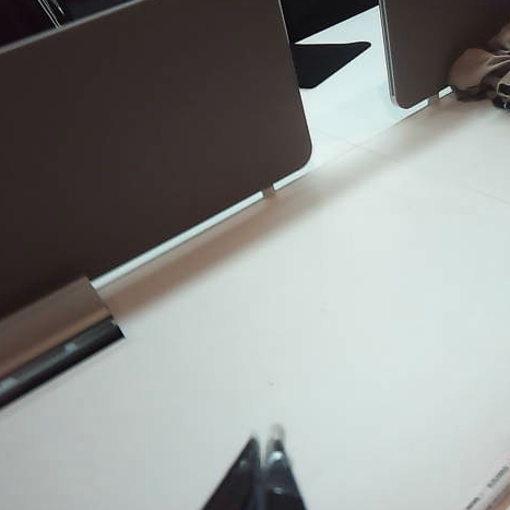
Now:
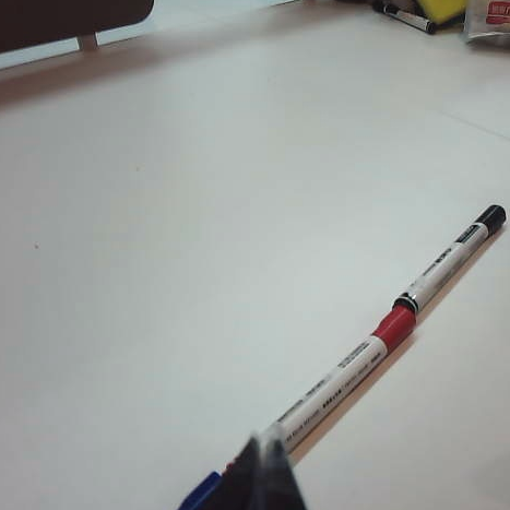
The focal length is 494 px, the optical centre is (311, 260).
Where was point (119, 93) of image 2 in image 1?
[299, 237]
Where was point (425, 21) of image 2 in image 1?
out of view
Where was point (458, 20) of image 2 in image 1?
out of view
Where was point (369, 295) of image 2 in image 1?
[508, 420]
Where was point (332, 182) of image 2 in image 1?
[470, 311]
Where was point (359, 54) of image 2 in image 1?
[484, 163]
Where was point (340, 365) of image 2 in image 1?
[488, 485]
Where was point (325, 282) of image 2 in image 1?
[473, 408]
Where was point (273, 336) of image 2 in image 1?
[438, 457]
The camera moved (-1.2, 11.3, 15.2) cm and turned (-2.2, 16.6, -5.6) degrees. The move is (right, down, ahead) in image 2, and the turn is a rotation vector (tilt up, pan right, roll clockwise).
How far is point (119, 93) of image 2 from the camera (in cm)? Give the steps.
Match in image 1: (299, 237)
Lens distortion: small
Without the rotation = (299, 237) rotated by (2.2, -16.6, 5.6) degrees = (154, 208)
Parallax in y = 208 - 93 = 115 px
Pixels from centre = 208 - 260 = -52 px
Depth = (focal length * move down - pixels from centre * move ahead) / parallax = (494 * 11.3 - (-52) * 15.2) / 115 = (5582.2 - (-790.4)) / 115 = 6372.6 / 115 = 55.4 cm
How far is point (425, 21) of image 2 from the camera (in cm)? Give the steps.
Match in image 1: out of view, so can't triangulate
Estimated depth: about 75.4 cm
